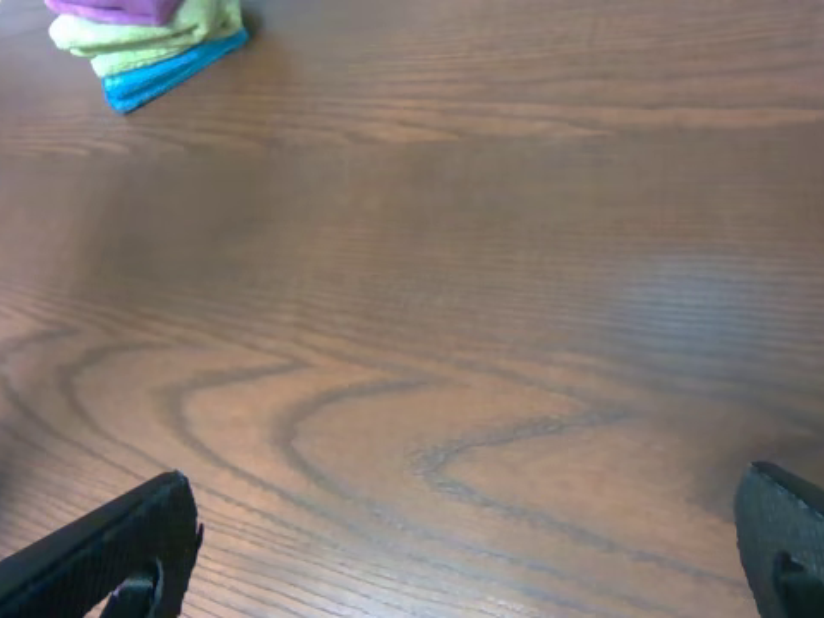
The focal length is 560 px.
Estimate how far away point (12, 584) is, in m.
0.064
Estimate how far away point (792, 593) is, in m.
0.078
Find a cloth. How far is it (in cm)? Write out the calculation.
Position in the image: (124, 48)
Endpoints: (62, 48), (241, 26)
Span in pixels = sqrt((241 - 62)^2 + (48 - 26)^2) = 180 px
Actual span ≈ 16.1 cm
Distance from the camera = focal length * actual span / span in pixels = 560 * 16.1 / 180 = 50.1 cm
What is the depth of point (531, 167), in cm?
36.3
